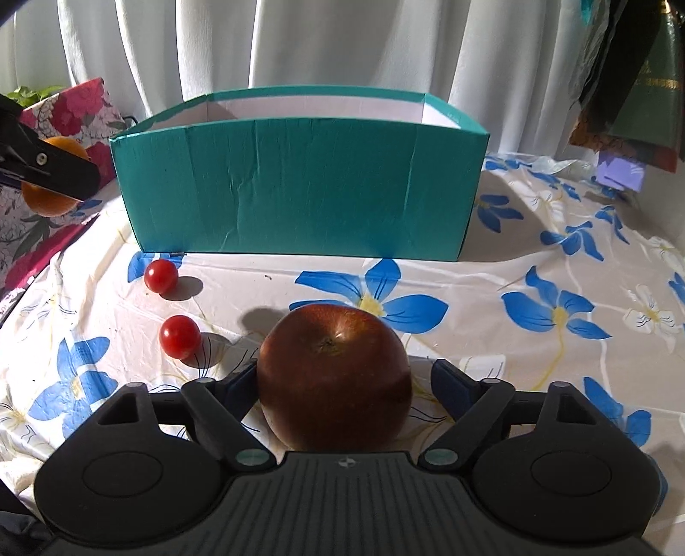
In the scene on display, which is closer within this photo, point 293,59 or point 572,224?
point 572,224

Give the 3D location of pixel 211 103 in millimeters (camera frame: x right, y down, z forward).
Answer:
(-173, -237, 335)

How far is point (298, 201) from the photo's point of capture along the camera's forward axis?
0.218 metres

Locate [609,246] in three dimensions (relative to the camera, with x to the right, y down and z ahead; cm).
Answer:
(32.6, -5.1, 29.3)

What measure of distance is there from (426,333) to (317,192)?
0.119 meters

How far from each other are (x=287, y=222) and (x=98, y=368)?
0.172m

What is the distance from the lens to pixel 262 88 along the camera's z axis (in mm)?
329

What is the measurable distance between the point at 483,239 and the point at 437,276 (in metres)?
0.085

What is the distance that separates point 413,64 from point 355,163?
383 millimetres

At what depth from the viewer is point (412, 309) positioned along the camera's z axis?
0.211m

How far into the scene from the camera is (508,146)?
496 mm

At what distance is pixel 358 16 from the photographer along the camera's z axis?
0.372 metres

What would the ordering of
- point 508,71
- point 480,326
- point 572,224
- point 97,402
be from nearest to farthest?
point 97,402
point 480,326
point 572,224
point 508,71

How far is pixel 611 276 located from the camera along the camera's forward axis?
0.255 metres

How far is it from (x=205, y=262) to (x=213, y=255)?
0.011 meters

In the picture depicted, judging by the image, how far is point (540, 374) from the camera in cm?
17.2

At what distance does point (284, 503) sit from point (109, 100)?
62.4cm

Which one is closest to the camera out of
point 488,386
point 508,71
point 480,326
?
point 488,386

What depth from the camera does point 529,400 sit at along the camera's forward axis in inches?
3.05

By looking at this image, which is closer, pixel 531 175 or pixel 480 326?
pixel 480 326

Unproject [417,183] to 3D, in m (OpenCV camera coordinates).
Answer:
(0.049, -0.072, 0.208)

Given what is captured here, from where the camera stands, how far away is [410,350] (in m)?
0.186

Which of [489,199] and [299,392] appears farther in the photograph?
[489,199]
